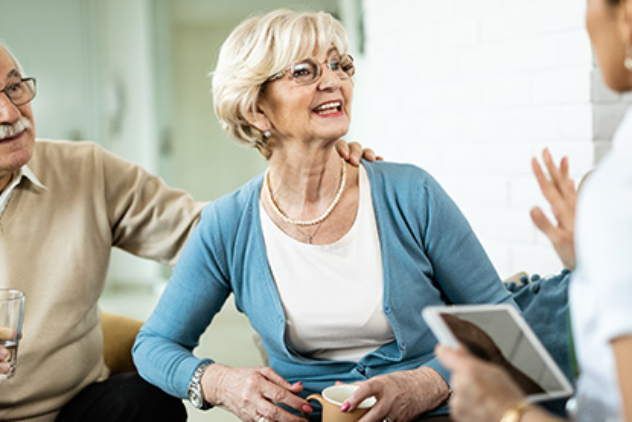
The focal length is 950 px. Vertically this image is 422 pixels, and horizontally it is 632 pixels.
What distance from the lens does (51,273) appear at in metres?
2.11

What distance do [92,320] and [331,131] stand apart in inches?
30.1

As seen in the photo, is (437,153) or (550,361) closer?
(550,361)

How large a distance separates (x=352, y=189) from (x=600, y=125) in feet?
2.71

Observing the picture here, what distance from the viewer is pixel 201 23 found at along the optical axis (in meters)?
6.12

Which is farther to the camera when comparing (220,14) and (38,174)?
(220,14)

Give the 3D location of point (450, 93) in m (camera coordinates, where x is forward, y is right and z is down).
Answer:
(3.03, 0.43, -0.37)

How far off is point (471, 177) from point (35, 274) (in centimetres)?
139

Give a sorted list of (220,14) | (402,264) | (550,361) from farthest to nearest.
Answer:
(220,14), (402,264), (550,361)

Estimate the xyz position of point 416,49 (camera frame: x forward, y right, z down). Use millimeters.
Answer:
(3190, 338, -544)

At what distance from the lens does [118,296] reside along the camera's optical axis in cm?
681

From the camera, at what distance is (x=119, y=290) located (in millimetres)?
7047

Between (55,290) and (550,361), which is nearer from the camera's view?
(550,361)

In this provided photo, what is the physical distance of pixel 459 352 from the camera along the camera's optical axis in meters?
1.08

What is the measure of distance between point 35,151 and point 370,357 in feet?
3.21

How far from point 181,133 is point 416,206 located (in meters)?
4.54

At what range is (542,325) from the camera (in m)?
1.83

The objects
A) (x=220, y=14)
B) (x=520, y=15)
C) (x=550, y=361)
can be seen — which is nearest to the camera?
(x=550, y=361)

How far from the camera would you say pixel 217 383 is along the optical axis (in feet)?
5.86

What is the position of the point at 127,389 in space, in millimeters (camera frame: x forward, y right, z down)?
(2050, -408, 385)

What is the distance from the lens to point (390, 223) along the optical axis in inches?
72.8

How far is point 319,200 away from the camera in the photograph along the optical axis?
6.28 ft

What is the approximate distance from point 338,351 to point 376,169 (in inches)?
14.6
